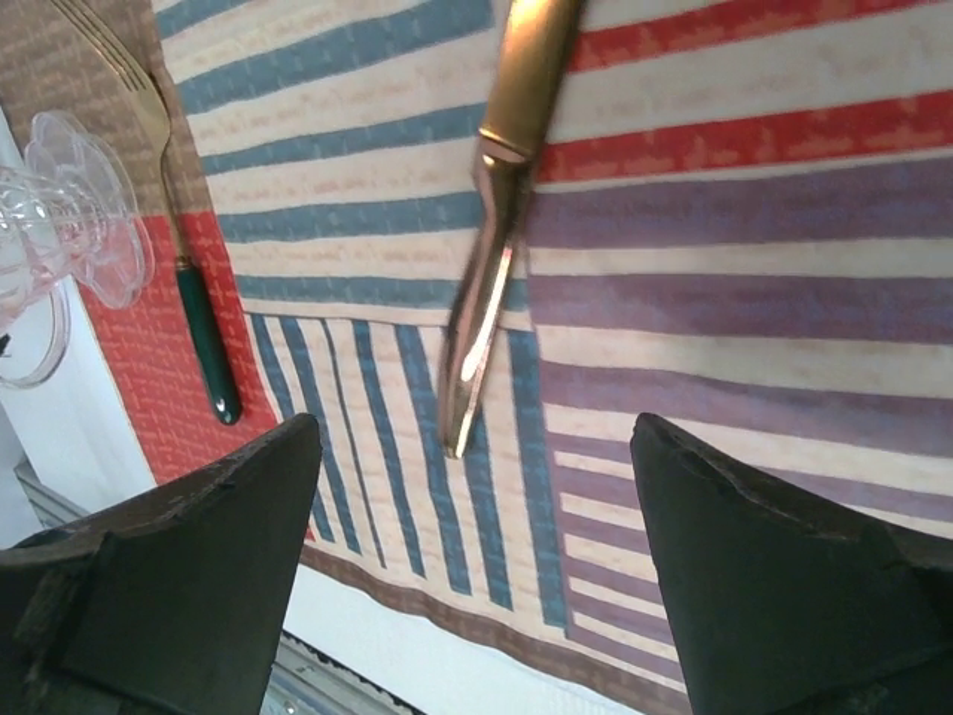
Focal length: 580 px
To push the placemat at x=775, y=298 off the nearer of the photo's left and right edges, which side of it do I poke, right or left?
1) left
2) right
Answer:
1
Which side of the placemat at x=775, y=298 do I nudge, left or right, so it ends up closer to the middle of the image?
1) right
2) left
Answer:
1
